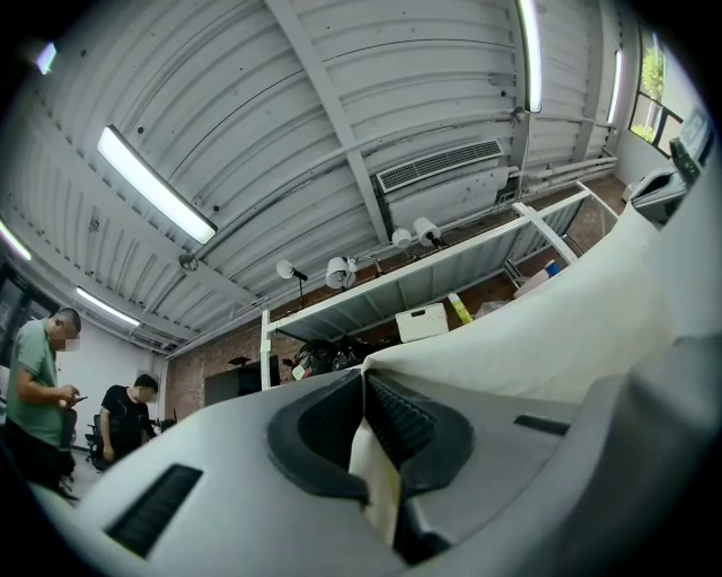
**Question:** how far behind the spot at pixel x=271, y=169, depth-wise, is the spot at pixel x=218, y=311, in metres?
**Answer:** About 1.19 m

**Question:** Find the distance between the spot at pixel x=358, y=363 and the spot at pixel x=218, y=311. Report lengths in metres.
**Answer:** About 2.80 m

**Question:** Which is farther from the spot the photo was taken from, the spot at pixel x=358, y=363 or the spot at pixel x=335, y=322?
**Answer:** The spot at pixel x=335, y=322

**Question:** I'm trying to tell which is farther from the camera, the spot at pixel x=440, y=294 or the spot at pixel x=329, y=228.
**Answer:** The spot at pixel x=329, y=228

